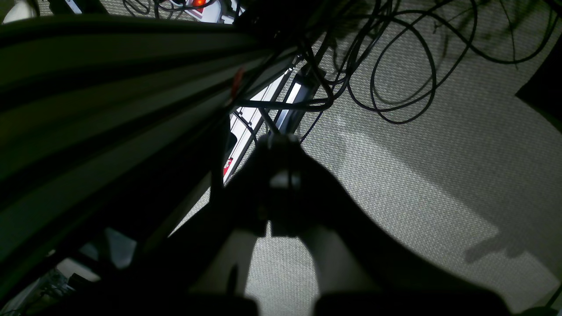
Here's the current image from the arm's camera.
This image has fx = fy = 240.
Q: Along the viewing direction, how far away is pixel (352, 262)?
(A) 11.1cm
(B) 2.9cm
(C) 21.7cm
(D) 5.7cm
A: D
